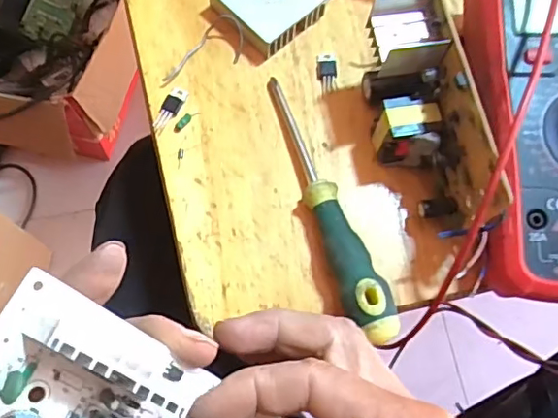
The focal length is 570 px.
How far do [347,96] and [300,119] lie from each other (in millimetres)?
31

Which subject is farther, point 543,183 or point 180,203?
point 180,203

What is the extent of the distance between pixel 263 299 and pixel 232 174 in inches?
2.80

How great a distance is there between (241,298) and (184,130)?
10.1cm

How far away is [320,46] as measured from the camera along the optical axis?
0.338 metres

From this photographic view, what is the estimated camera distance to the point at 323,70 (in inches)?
13.09

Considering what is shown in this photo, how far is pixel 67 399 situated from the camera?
0.653 ft

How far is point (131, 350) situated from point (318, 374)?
0.071 meters

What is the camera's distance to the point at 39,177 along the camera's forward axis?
0.896 m

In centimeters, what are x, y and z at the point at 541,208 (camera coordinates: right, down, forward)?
(12.0, 0.0, 26.8)

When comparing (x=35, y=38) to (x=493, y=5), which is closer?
(x=493, y=5)

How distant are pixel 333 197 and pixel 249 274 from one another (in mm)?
59

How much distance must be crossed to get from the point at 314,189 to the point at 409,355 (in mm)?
557

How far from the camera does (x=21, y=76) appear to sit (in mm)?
908

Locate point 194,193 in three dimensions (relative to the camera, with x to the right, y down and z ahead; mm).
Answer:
(-46, -9, 308)

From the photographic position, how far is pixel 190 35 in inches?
13.40

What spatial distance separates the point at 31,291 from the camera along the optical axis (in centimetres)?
19.2

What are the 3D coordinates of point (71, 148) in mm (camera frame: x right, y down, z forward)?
(-296, -86, 791)

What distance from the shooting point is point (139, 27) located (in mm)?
342

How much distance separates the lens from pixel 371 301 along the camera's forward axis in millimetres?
264

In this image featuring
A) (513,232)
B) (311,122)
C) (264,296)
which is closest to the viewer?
(513,232)

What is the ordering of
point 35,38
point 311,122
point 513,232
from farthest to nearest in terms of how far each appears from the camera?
point 35,38
point 311,122
point 513,232
